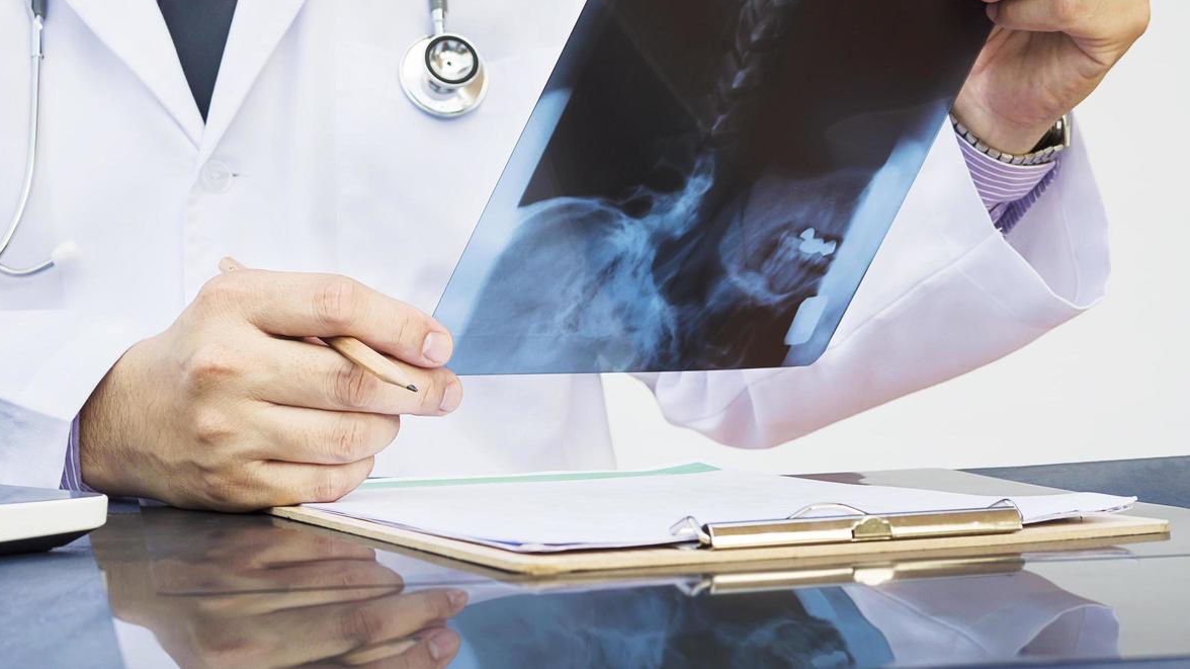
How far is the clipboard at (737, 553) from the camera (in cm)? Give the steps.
Opposite edges: (284, 519), (1173, 525)
True size ≈ 31.8 cm
Size in the image = √((1173 − 284)² + (525 − 519)²) = 889 px
Focal length ≈ 1340 px
Distance from the camera = focal length × true size / size in the image = 1340 × 31.8 / 889 = 47.9 cm
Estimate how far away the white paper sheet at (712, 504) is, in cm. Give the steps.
Opposite edges: (287, 509), (1131, 499)
True size ≈ 35.6 cm
Size in the image = √((1131 − 287)² + (509 − 499)²) = 844 px
Distance from the camera = focal length × true size / size in the image = 1340 × 35.6 / 844 = 56.5 cm
